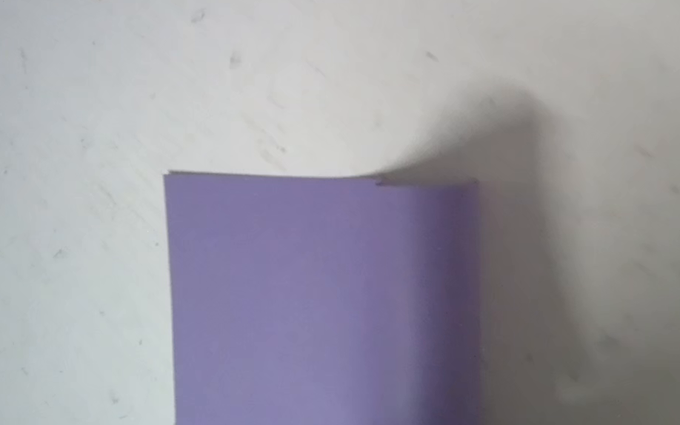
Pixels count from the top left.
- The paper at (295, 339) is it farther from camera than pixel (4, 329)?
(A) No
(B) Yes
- (A)
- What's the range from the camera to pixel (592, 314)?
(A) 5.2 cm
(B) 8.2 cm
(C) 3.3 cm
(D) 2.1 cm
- (B)
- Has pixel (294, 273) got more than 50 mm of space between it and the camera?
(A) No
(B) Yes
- (B)
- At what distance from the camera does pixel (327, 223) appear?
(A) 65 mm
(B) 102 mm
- (B)
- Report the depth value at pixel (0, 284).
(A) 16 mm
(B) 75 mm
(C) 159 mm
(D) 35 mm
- (C)
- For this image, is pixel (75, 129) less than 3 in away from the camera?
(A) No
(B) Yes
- (A)
